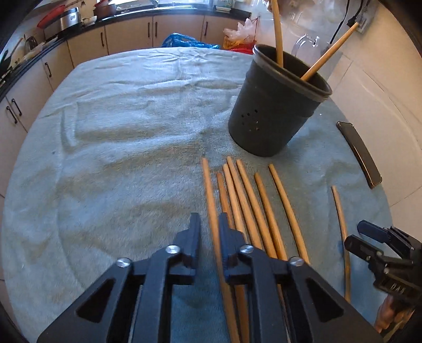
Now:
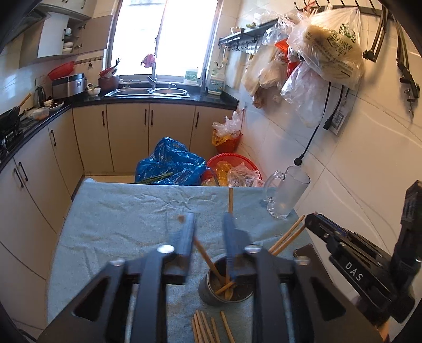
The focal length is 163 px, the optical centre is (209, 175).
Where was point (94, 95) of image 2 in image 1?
[89, 23]
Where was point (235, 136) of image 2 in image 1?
[249, 41]
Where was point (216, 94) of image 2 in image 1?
[225, 10]
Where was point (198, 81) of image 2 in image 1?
[205, 1]
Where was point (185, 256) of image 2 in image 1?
on the gripper
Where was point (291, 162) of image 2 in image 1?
hidden
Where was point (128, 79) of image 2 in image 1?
[126, 6]
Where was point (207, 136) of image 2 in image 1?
[217, 45]
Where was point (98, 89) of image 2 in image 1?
[94, 17]
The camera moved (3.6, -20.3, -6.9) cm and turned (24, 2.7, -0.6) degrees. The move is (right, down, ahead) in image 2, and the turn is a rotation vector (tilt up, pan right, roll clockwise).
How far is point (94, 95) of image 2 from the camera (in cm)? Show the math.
Match in image 1: (89, 23)
Lens distortion: too large to triangulate
Depth ≈ 103.3 cm
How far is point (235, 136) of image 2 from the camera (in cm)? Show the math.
Match in image 1: (249, 41)
Lens distortion: too large to triangulate
Depth ≈ 115.6 cm
